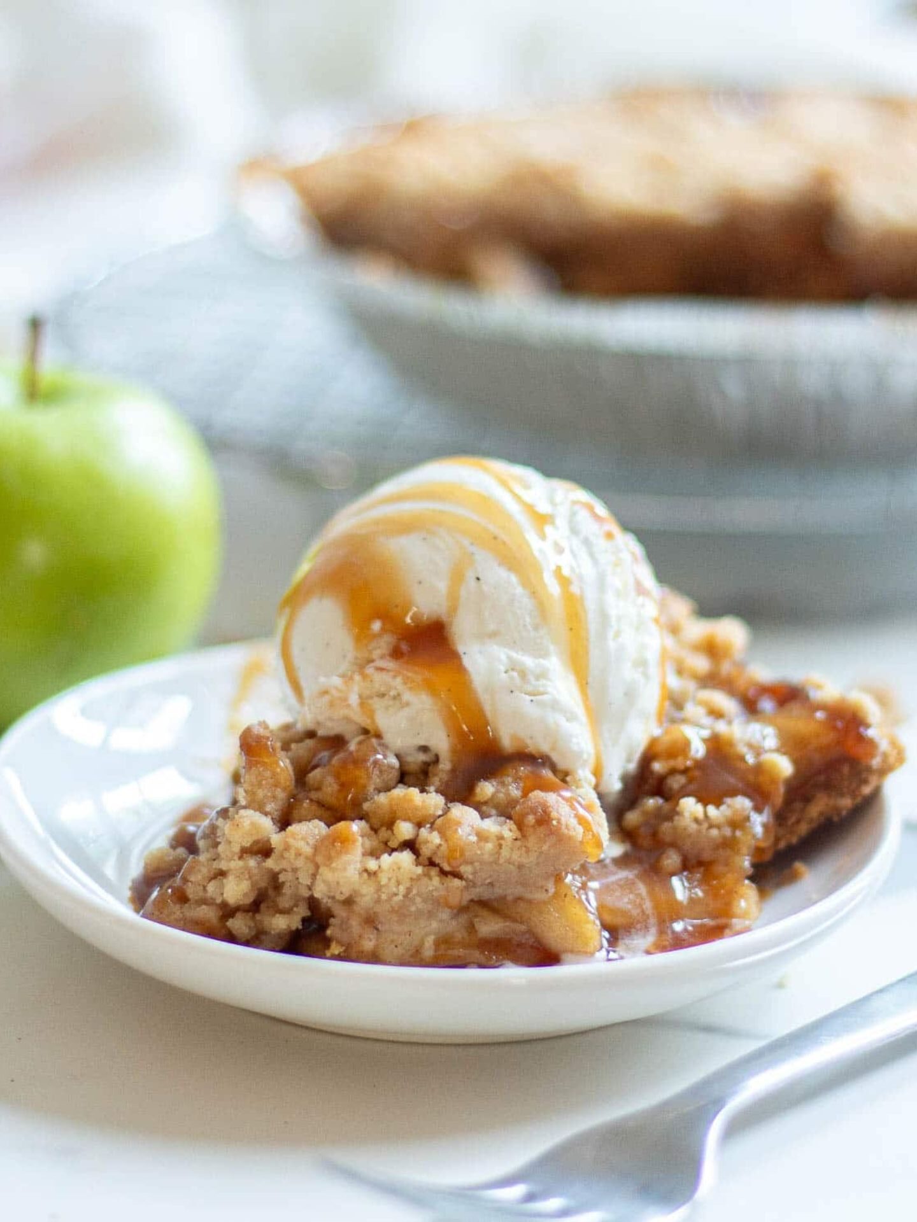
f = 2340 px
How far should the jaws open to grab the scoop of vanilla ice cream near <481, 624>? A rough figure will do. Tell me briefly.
Around 6 cm across.
